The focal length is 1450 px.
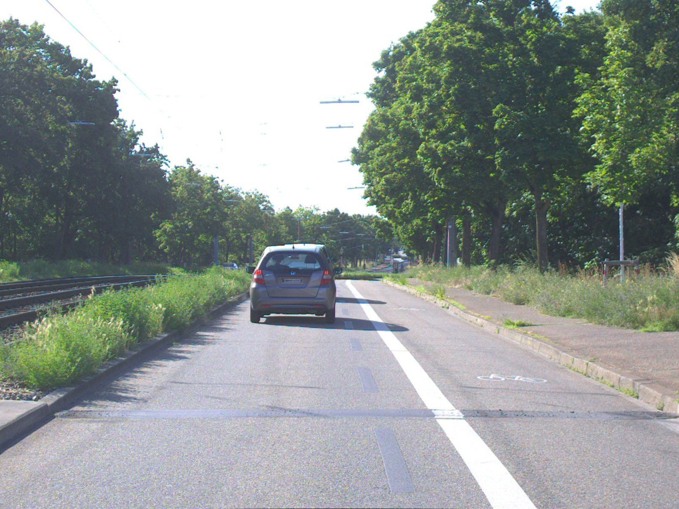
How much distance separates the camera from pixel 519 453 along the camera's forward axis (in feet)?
34.8

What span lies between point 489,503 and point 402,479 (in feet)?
3.09

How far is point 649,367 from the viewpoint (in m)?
17.1

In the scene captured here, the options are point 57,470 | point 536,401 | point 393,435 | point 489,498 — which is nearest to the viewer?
point 489,498

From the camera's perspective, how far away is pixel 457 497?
342 inches

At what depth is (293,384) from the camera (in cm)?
1543

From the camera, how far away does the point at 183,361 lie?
18270 mm

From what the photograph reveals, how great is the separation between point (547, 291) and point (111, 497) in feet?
90.3

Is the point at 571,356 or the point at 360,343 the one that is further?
the point at 360,343

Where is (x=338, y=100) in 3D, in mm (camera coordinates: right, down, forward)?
(-57, -6194, 58995)

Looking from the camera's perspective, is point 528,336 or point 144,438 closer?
point 144,438

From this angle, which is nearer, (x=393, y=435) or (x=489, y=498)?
(x=489, y=498)

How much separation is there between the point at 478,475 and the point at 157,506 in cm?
238

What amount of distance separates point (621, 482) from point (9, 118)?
6047cm

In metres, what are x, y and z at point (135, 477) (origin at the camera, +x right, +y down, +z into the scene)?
(-1.29, 1.40, 9.18)

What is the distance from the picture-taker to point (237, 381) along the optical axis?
51.4 feet

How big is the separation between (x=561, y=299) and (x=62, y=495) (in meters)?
23.8

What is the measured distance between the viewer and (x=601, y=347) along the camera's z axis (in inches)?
804

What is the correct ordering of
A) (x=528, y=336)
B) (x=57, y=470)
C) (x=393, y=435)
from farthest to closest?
(x=528, y=336), (x=393, y=435), (x=57, y=470)

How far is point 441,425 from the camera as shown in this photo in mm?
12164

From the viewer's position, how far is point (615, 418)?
13.0 metres

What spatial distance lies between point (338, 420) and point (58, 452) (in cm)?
288

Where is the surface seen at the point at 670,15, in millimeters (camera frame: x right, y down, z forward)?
(8769, -6301, 38523)
